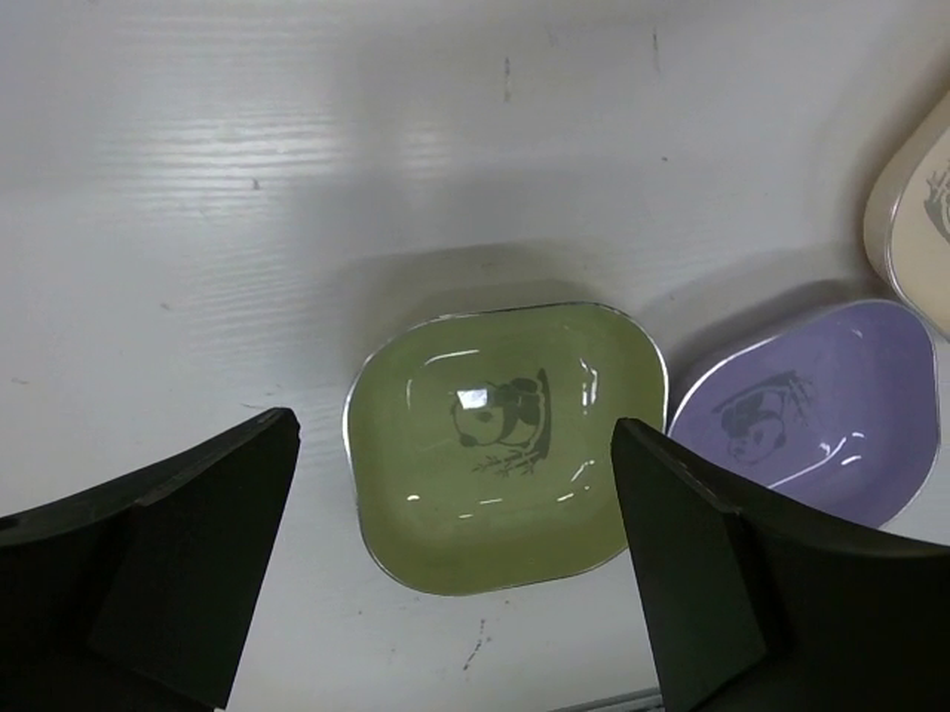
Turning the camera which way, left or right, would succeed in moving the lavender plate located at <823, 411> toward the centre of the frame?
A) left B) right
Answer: B
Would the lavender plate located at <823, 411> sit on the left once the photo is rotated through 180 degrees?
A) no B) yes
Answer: B
